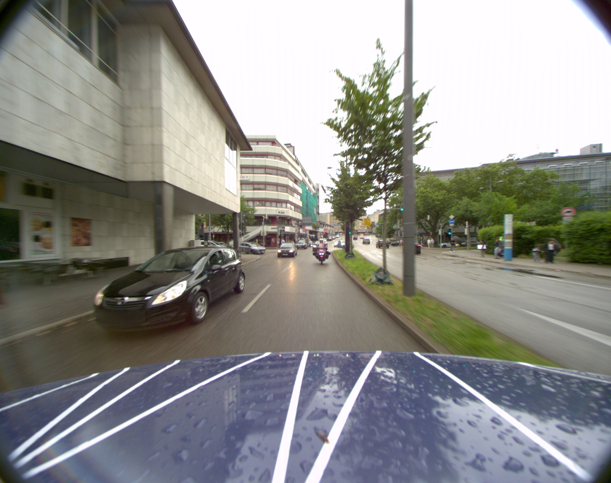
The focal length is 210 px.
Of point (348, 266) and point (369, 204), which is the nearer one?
point (348, 266)

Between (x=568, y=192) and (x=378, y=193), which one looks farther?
(x=568, y=192)

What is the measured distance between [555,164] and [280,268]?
274 ft

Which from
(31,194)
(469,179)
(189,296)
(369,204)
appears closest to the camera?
(189,296)

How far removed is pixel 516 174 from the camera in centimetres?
4475

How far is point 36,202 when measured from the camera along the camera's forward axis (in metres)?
7.59

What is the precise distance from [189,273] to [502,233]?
79.4 ft

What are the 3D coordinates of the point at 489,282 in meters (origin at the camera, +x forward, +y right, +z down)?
(8.92, 7.62, 1.59)

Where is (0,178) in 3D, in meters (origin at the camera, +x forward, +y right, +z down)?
(6.81, -9.71, -2.08)

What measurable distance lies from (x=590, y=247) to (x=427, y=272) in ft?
33.6

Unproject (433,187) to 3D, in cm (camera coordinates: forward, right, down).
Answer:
(4647, 2737, -1224)

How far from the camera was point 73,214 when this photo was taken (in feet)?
29.0

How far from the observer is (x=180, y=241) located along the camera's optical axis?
54.3ft

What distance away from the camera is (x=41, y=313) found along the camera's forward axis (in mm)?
4816

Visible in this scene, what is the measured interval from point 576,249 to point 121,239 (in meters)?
26.2

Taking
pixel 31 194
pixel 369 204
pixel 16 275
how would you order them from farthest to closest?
pixel 369 204 → pixel 31 194 → pixel 16 275

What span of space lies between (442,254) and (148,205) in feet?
92.0

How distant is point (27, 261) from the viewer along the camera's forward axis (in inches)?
290

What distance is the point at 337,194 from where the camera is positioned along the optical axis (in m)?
15.2

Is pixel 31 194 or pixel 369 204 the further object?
pixel 369 204

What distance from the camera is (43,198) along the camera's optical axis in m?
7.85

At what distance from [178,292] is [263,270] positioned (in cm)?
868

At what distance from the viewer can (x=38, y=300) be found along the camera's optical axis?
19.0ft
